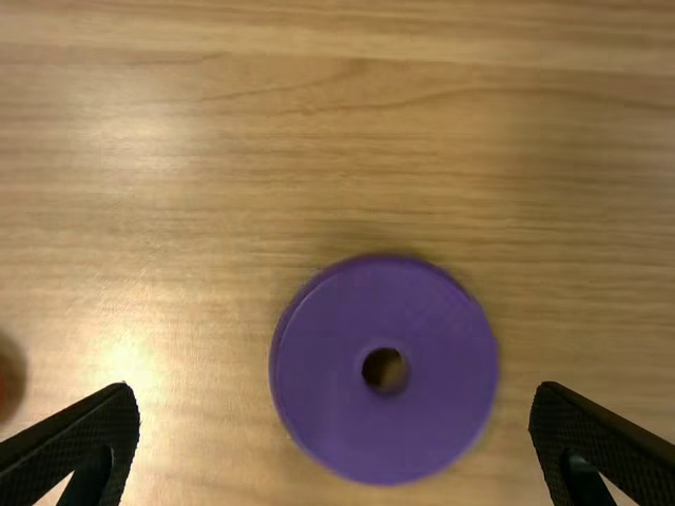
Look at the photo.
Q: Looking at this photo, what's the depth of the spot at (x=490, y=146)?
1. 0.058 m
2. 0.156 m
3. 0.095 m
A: 2. 0.156 m
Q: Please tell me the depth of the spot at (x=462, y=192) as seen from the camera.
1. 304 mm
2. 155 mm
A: 2. 155 mm
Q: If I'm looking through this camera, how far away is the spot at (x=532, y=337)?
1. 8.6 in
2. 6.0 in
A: 2. 6.0 in
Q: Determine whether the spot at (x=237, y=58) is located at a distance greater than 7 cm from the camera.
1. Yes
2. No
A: 1. Yes
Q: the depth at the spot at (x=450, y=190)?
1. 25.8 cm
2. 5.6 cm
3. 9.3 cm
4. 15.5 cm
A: 4. 15.5 cm
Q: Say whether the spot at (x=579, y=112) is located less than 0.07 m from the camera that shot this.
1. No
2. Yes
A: 1. No
